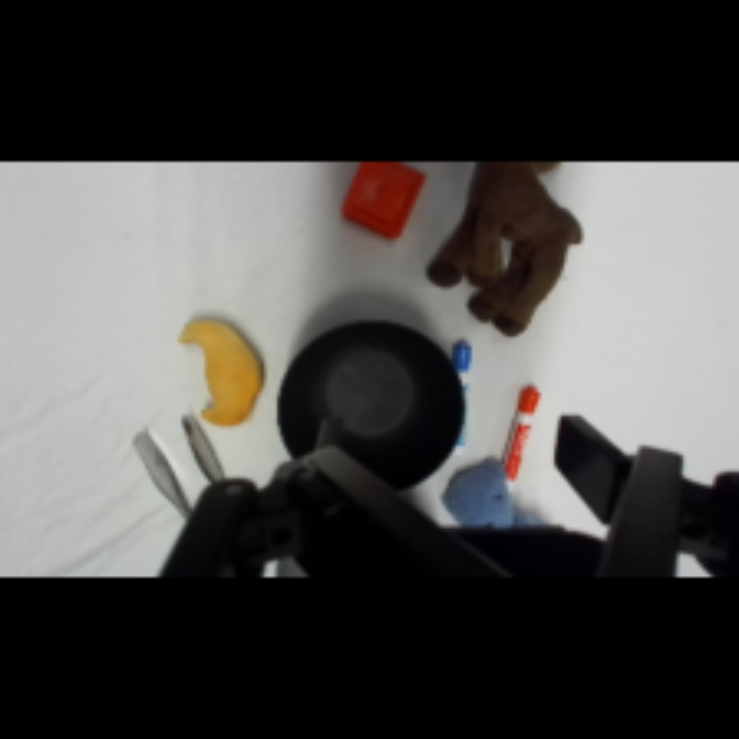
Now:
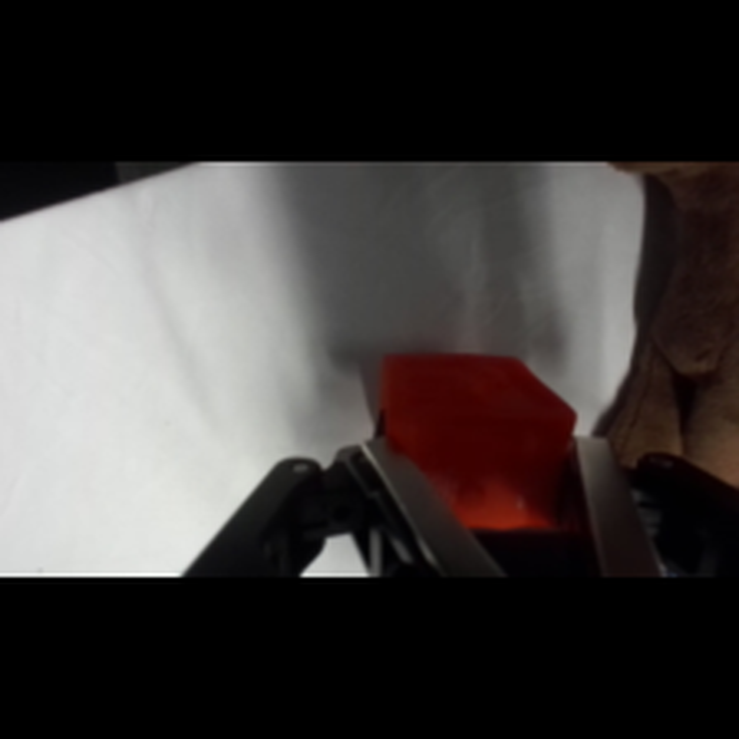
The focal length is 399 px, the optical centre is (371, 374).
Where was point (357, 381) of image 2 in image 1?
[341, 182]
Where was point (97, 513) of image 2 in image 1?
[180, 208]
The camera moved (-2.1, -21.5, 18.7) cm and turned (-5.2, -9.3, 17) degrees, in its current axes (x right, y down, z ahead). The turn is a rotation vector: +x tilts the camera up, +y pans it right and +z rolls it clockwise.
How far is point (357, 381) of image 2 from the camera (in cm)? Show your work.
Same point in image 1: (341, 182)
Lens distortion: small
Corrected for the turn = (341, 182) rotated by (5.2, 9.3, -17) degrees = (343, 147)
Parallax in y = 147 − 381 = -234 px
Pixels from centre = 147 − 374 = -227 px
Depth = (focal length × move down − pixels from centre × move ahead) ÷ parallax = (399 × (-21.5) − (-227) × 18.7) ÷ (-234) = (-8578.5 − (-4244.9)) ÷ (-234) = -4333.6 ÷ (-234) = 18.5 cm
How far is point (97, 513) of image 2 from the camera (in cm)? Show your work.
Same point in image 1: (180, 208)
Lens distortion: small
Corrected for the turn = (180, 208) rotated by (5.2, 9.3, -17) degrees = (206, 231)
Parallax in y = 231 − 513 = -282 px
Pixels from centre = 231 − 374 = -143 px
Depth = (focal length × move down − pixels from centre × move ahead) ÷ parallax = (399 × (-21.5) − (-143) × 18.7) ÷ (-282) = (-8578.5 − (-2674.1)) ÷ (-282) = -5904.4 ÷ (-282) = 20.9 cm
